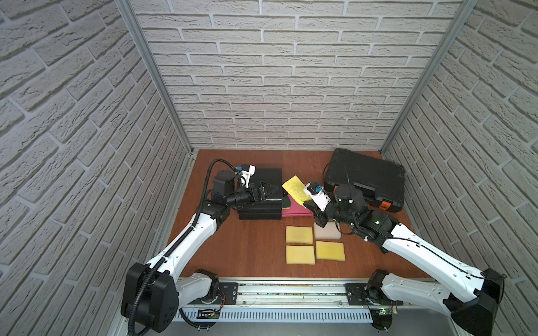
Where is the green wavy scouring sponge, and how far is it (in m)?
(286, 205), 0.961 m
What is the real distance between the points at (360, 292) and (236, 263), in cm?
48.6
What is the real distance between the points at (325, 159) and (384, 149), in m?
0.382
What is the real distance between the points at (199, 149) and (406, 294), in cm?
116.6
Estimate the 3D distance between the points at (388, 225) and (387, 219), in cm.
1.7
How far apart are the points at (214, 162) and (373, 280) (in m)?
0.654
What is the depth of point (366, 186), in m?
0.984
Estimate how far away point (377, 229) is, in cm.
50.3
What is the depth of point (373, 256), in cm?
85.1
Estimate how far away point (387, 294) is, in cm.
62.7
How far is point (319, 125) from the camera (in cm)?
114.5
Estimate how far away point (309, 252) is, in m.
0.839
